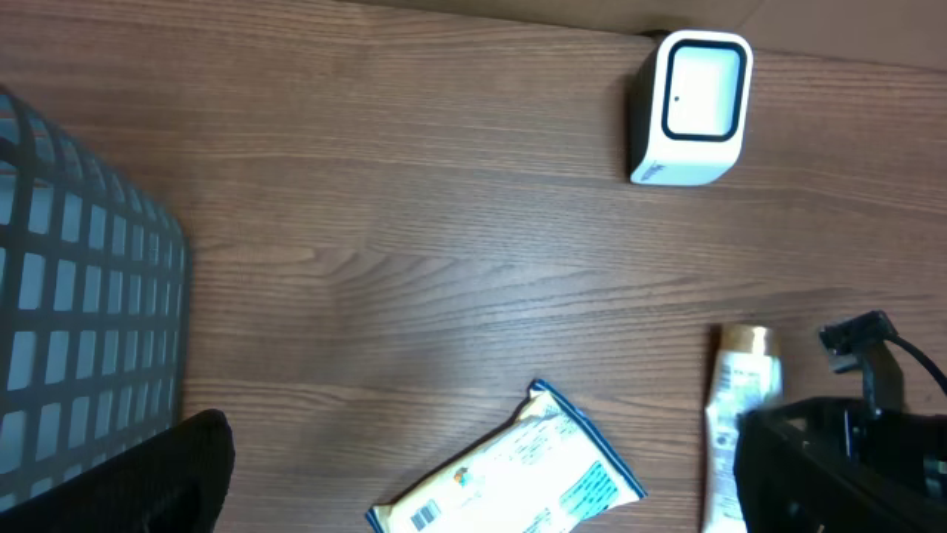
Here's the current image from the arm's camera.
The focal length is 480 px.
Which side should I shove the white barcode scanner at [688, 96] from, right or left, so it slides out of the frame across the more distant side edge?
right
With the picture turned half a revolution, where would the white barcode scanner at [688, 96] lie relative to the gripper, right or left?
left
